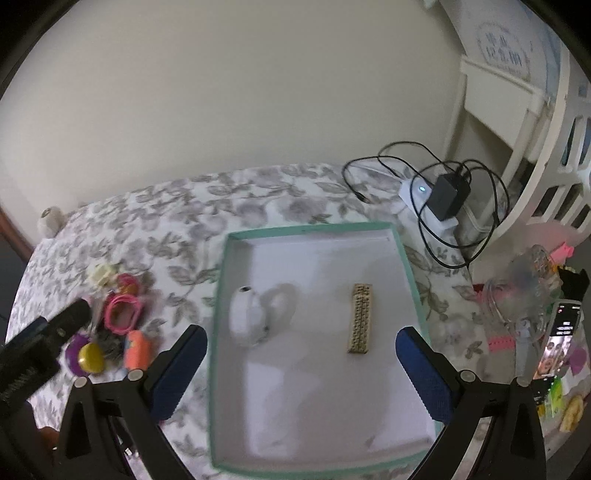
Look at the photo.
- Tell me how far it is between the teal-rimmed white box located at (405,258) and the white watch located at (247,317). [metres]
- It comes to 0.200 m.
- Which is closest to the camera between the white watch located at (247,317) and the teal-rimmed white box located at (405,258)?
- The white watch is closer to the camera.
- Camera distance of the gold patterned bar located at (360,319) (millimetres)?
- I'd estimate 229 mm.
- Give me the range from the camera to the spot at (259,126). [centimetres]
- 42.4 cm from the camera.
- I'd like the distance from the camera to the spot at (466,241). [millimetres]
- Somewhere near 341 mm.
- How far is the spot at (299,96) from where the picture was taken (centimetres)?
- The spot at (299,96) sits about 37.6 cm away.
